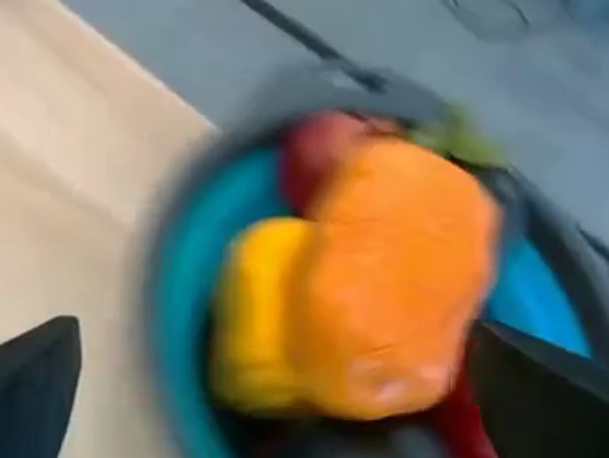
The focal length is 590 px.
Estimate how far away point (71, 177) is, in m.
0.289
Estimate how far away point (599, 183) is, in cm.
190.6
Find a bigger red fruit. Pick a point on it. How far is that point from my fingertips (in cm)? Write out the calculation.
Where the fingertips would meet: pixel (276, 344), depth ≈ 10.9 cm
Bigger red fruit: pixel (321, 137), depth ≈ 23.0 cm
Forward = object depth − fingertip depth = 23.0 − 10.9 = 12.1 cm
Right of the fingertips ≈ 2.9 cm
Down from the fingertips ≈ -6.0 cm
Total distance = √(forward² + right² + down²) = √(12.1² + 2.9² + (-6.0)²) = 13.8 cm
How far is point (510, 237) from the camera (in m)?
0.228
